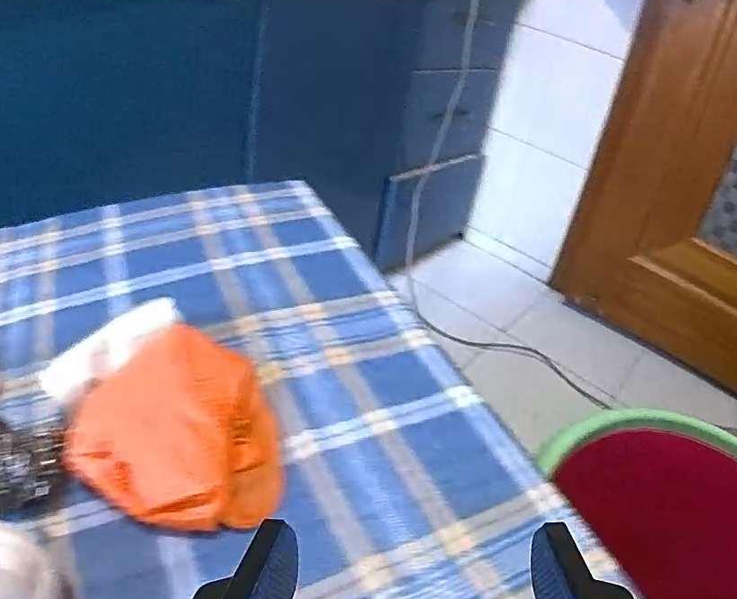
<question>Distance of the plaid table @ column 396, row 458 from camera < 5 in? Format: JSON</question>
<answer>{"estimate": false}</answer>
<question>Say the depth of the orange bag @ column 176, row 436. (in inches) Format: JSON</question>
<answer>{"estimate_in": 8.0}</answer>
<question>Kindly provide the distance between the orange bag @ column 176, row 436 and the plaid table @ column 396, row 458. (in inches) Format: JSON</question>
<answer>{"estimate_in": 3.8}</answer>
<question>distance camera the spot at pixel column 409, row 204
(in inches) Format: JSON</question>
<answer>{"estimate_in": 50.1}</answer>
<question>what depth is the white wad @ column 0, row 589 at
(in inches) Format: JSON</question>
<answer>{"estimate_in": 4.6}</answer>
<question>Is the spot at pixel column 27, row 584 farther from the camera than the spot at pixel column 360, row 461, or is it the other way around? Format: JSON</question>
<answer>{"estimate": "spot at pixel column 360, row 461"}</answer>
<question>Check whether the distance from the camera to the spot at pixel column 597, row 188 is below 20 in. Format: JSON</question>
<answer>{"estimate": false}</answer>
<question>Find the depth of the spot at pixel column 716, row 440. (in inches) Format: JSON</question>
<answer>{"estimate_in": 12.1}</answer>
